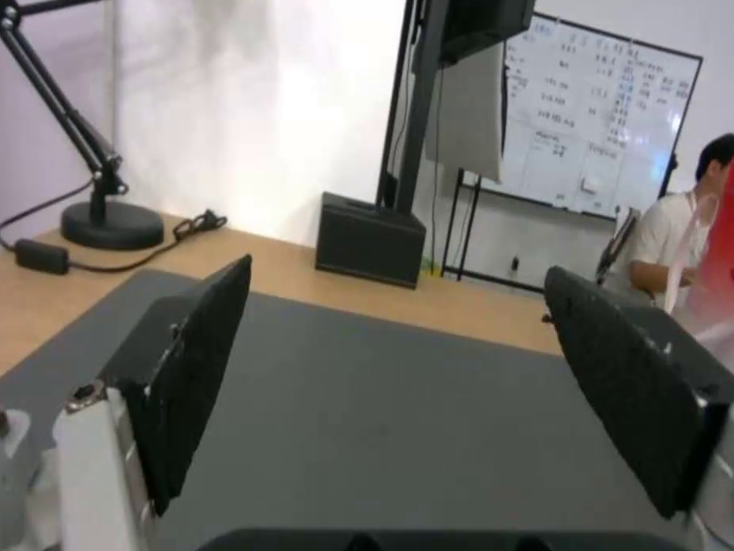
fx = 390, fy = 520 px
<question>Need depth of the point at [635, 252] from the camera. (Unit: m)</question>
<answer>2.012 m</answer>
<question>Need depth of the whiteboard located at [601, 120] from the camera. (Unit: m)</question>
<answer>2.878 m</answer>
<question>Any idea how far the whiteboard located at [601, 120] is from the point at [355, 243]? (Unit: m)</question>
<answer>2.922 m</answer>
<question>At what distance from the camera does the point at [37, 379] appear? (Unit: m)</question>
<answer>0.325 m</answer>
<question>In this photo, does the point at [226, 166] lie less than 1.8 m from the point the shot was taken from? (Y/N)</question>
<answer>Y</answer>
